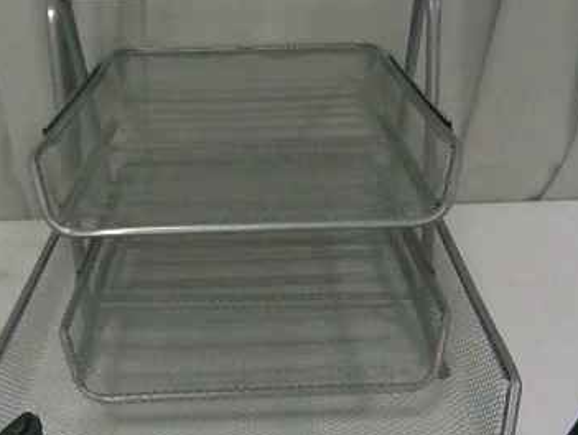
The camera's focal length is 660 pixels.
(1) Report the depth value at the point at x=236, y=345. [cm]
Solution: 54.0 cm.
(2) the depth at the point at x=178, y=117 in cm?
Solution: 69.3 cm.
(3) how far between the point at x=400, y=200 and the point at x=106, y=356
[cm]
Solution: 26.5 cm.
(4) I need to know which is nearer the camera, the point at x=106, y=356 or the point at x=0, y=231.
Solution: The point at x=106, y=356.
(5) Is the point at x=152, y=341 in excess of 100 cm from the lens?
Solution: No.
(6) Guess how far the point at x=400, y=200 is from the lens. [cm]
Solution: 48.3 cm.
